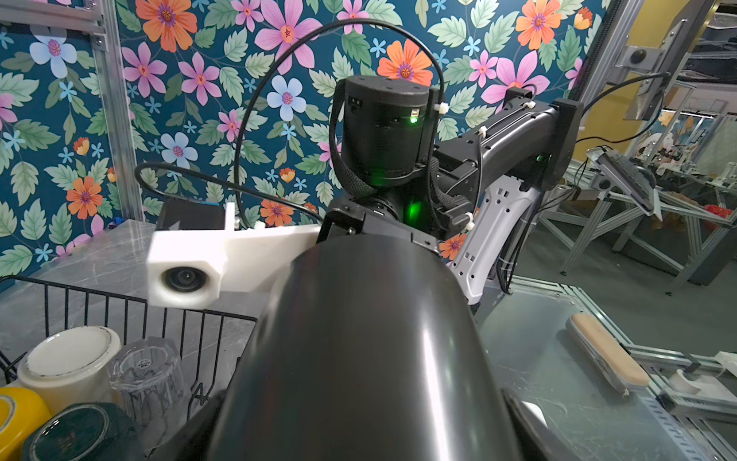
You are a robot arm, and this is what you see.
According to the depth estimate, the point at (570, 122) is 34.4 cm from the camera.
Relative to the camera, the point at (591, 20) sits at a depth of 61.4 cm.
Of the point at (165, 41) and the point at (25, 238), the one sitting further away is the point at (165, 41).
